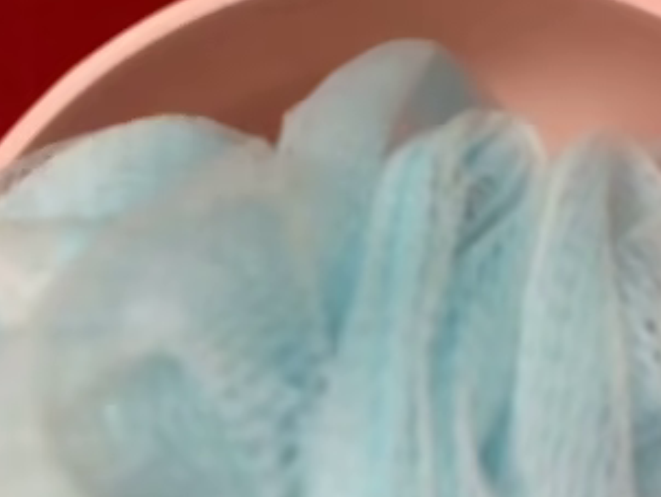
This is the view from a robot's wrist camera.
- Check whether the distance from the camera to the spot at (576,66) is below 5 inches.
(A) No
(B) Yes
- A
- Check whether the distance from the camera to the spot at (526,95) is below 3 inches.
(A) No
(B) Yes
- A
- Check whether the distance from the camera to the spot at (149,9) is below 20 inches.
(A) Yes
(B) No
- A
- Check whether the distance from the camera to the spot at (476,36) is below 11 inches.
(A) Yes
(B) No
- A
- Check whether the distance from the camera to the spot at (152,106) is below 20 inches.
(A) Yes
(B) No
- A
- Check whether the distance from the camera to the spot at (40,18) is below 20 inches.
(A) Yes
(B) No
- A
